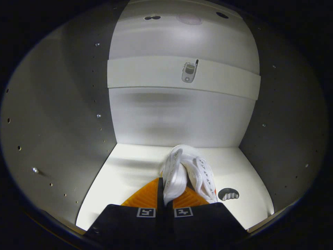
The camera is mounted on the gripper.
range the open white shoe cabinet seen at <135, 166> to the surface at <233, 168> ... 20.6 centimeters
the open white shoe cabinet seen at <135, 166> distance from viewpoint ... 20.7 centimeters
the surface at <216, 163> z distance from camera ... 21.7 centimeters
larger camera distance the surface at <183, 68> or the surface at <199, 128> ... The surface at <199, 128>
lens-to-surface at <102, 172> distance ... 18.2 centimeters
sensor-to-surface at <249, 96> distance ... 20.0 centimeters
